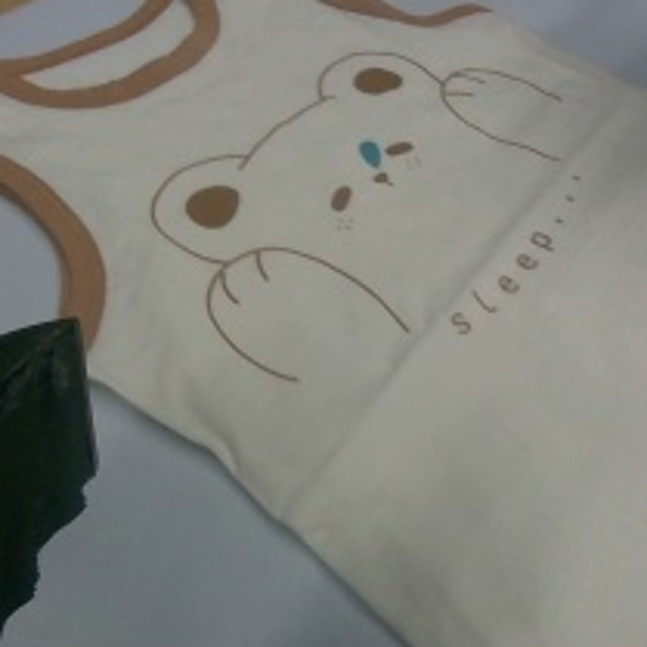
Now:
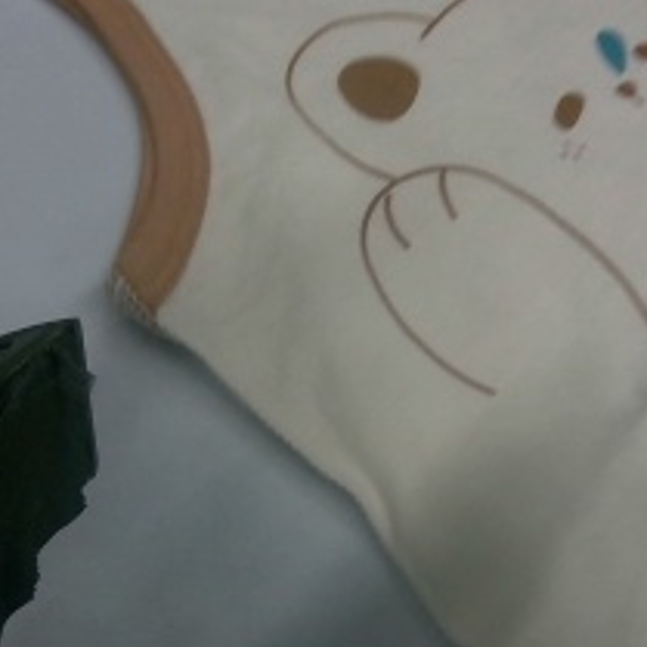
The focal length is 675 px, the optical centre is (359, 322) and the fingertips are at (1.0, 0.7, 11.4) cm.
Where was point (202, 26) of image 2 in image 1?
[91, 188]
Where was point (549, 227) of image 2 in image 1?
[330, 274]
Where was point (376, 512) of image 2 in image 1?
[226, 458]
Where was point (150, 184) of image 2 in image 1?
[68, 291]
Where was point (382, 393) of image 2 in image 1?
[226, 390]
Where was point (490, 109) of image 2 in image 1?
[288, 207]
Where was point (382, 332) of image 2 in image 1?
[223, 356]
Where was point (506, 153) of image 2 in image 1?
[300, 233]
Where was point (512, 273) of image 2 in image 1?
[306, 307]
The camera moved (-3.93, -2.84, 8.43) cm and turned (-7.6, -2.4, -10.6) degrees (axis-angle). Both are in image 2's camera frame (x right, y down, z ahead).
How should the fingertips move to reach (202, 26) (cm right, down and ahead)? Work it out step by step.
Match in image 1: (91, 188)
Lens distortion: small
Without the rotation = (91, 188) rotated by (7.6, 2.4, 10.6) degrees = (151, 49)
Parallax in x = 151 - 202 = -51 px
Pixels from centre = 151 - 359 = -208 px
Depth = (focal length * move right - pixels from centre * move ahead) / parallax = (675 * (-3.93) - (-208) * 8.43) / (-51) = (-2652.75 - (-1753.44)) / (-51) = -899.31 / (-51) = 17.6 cm
Right of the camera = (x - centre x) * depth / focal length = (202 - 359) * 17.6 / 675 = -4.1 cm
Down from the camera = (y - centre y) * depth / focal length = (26 - 322) * 17.6 / 675 = -7.7 cm
Offset = (right, down, depth) - fingertips = (-4.1, -7.7, 17.6) - (1.0, 0.7, 11.4) = (-5.1, -8.4, 6.2) cm
Between the fingers? no
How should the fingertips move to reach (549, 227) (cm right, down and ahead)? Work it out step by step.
Match in image 1: (330, 274)
Lens distortion: small
Without the rotation = (330, 274) rotated by (7.6, 2.4, 10.6) degrees = (376, 181)
Parallax in x = 376 - 549 = -173 px
Pixels from centre = 376 - 359 = 17 px
Depth = (focal length * move right - pixels from centre * move ahead) / parallax = (675 * (-3.93) - 17 * 8.43) / (-173) = (-2652.75 - 143.31) / (-173) = -2796.06 / (-173) = 16.2 cm
Right of the camera = (x - centre x) * depth / focal length = (549 - 359) * 16.2 / 675 = 4.6 cm
Down from the camera = (y - centre y) * depth / focal length = (227 - 322) * 16.2 / 675 = -2.3 cm
Offset = (right, down, depth) - fingertips = (4.6, -2.3, 16.2) - (1.0, 0.7, 11.4) = (3.6, -3.0, 4.8) cm
Between the fingers? no
